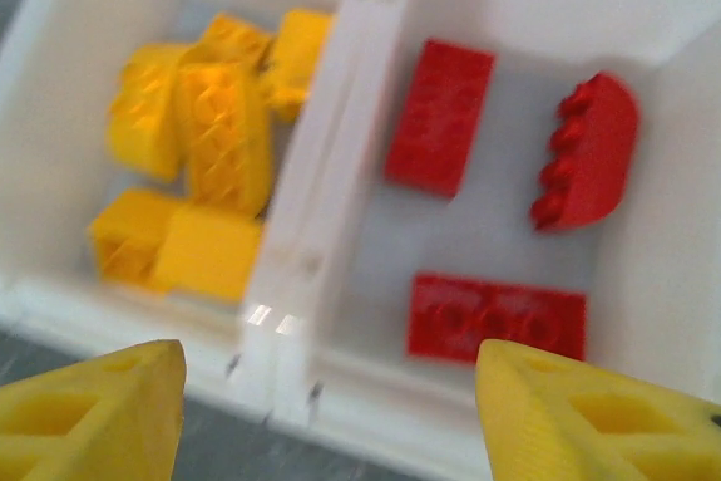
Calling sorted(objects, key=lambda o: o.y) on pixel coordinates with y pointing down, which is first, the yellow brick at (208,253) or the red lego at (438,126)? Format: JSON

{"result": "the red lego"}

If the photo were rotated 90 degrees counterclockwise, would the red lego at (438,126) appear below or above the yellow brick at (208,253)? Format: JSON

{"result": "above"}

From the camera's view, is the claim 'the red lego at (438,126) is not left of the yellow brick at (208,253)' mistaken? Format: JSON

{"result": "no"}

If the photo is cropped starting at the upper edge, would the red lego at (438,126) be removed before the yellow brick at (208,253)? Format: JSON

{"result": "yes"}

